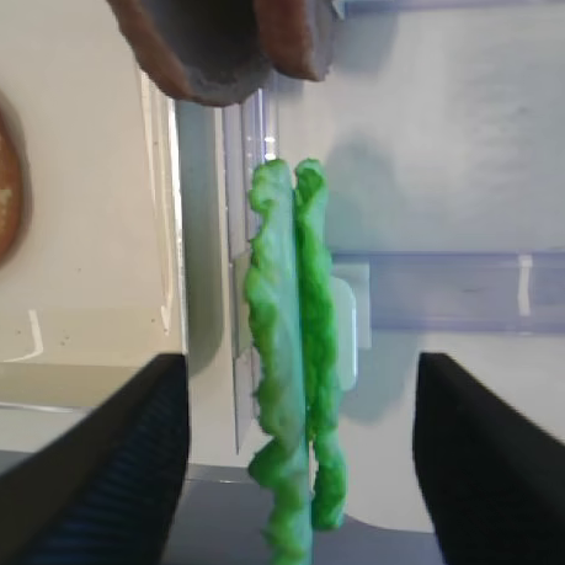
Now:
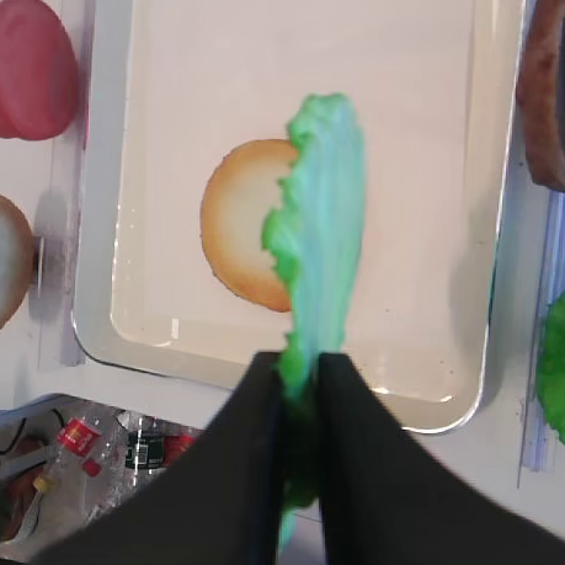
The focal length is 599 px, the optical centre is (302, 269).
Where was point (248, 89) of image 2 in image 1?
out of view
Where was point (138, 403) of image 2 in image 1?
out of view
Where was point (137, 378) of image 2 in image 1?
out of view
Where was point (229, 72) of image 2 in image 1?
out of view
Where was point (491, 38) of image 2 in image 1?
out of view
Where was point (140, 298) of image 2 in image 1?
out of view
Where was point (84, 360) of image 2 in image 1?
out of view
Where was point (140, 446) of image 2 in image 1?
out of view
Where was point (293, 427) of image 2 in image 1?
on the gripper
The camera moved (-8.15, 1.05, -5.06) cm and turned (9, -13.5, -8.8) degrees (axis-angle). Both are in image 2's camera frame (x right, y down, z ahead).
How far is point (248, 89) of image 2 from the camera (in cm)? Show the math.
In image 1: out of view, so can't triangulate
Estimated depth: about 35.5 cm
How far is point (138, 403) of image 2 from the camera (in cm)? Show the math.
In image 1: out of view, so can't triangulate
Estimated depth: about 39.7 cm
